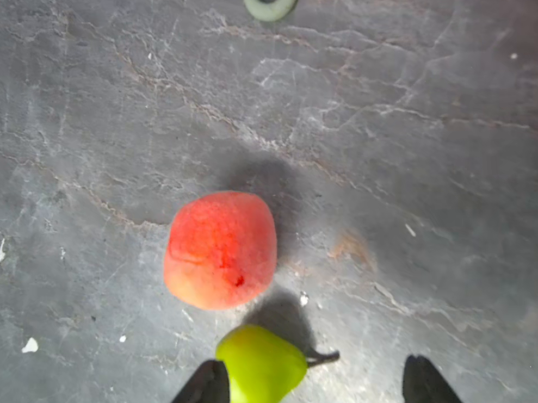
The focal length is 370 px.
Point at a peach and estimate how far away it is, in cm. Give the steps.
Location: (222, 248)
Edges: (166, 250), (276, 250)
Size in pixels = 276 - 166 = 110 px
True size ≈ 3.9 cm
Depth = focal length × true size / size in pixels = 370 × 3.9 / 110 = 13.1 cm
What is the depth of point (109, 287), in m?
0.178
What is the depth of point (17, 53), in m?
0.187
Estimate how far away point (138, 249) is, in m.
0.174
